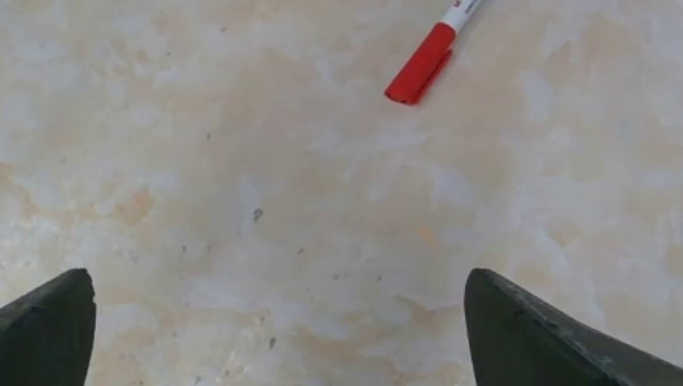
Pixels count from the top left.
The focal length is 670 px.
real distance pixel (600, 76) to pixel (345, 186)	12.3 centimetres
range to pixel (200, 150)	30.6 centimetres
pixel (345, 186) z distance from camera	29.8 centimetres
